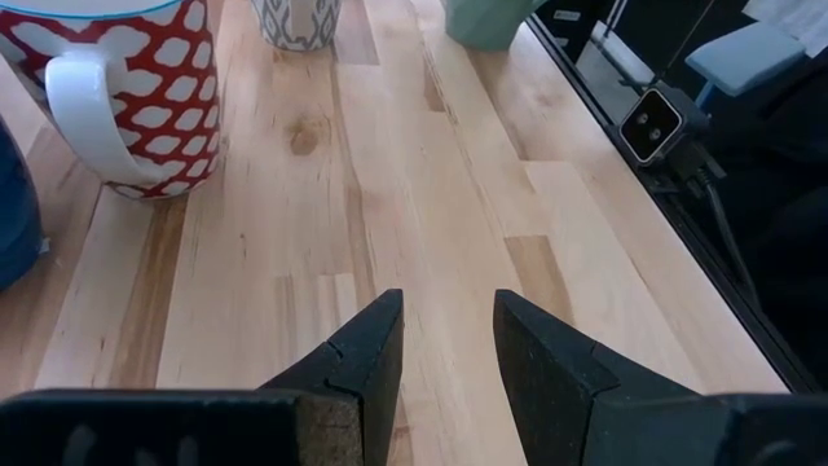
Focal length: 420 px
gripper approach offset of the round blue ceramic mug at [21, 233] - 7.6 cm
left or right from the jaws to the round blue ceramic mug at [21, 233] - left
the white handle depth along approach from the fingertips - 5.9 cm
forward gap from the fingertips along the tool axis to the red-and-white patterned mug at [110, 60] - 7.4 cm
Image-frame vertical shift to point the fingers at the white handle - up
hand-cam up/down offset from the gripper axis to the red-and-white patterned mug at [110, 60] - 6.5 cm up
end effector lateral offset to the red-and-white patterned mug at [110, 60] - 12.7 cm to the left
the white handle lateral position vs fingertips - 13.0 cm to the left
